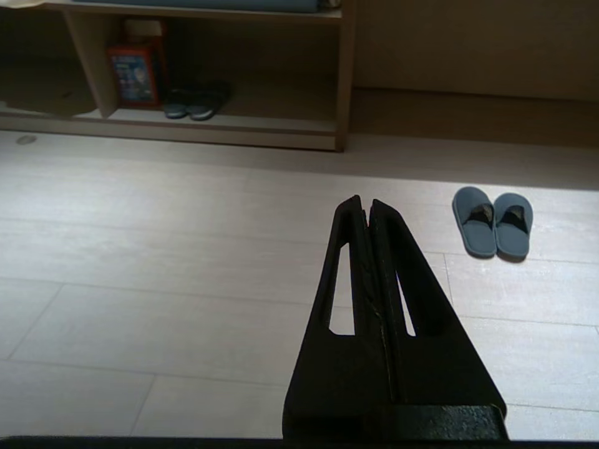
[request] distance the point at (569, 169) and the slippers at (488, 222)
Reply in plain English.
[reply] About 0.464 metres.
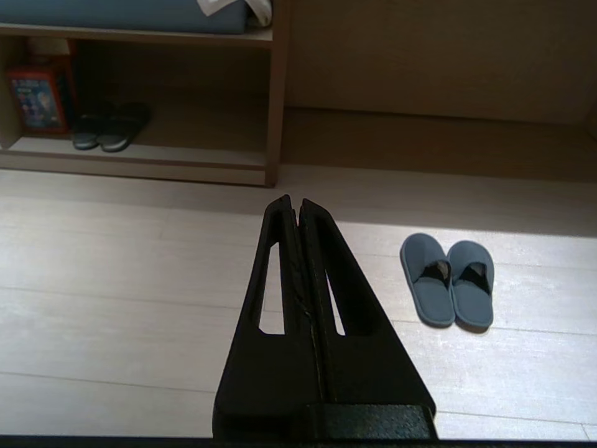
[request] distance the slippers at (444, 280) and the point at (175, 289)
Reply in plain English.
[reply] About 0.634 metres.
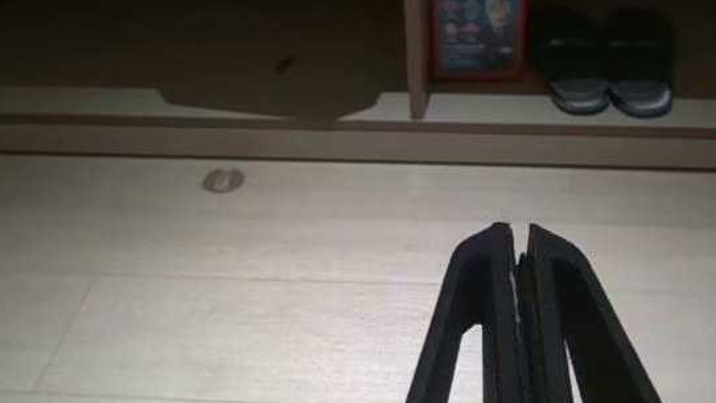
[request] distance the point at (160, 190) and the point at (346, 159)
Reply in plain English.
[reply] About 0.267 metres.
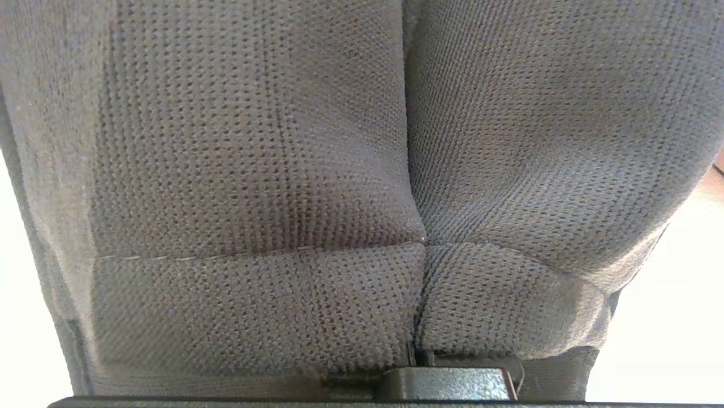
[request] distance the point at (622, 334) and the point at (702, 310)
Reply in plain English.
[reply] About 0.235 metres.
